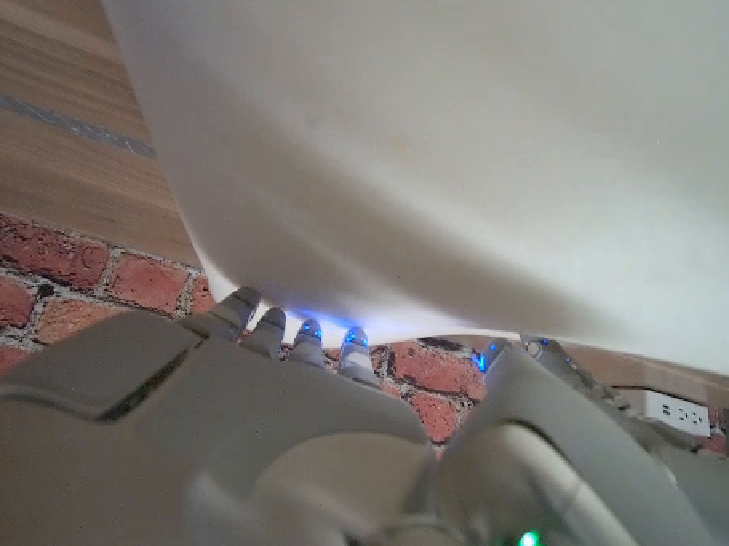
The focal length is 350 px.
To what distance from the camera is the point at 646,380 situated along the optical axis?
1.872 feet

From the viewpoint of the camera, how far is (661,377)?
542mm

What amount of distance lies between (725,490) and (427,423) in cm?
43.9

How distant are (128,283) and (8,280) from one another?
0.12m

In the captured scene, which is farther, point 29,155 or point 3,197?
point 3,197

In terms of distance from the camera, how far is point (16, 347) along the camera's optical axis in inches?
15.05

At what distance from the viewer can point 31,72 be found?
0.609 feet

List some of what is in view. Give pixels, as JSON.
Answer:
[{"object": "foam", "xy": [496, 139]}]

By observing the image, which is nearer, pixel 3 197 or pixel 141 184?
pixel 141 184

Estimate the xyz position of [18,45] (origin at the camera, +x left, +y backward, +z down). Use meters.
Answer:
(0.175, -0.170, -0.106)

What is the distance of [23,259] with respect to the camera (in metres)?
0.40

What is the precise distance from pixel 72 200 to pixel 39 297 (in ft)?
0.51

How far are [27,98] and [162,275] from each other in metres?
0.28

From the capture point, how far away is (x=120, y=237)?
0.41m

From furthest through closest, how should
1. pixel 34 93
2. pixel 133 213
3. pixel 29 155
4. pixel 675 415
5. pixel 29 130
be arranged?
1. pixel 675 415
2. pixel 133 213
3. pixel 29 155
4. pixel 29 130
5. pixel 34 93

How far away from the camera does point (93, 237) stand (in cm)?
44.1

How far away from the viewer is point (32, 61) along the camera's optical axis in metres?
0.18

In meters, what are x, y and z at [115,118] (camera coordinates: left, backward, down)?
(0.154, -0.210, -0.088)
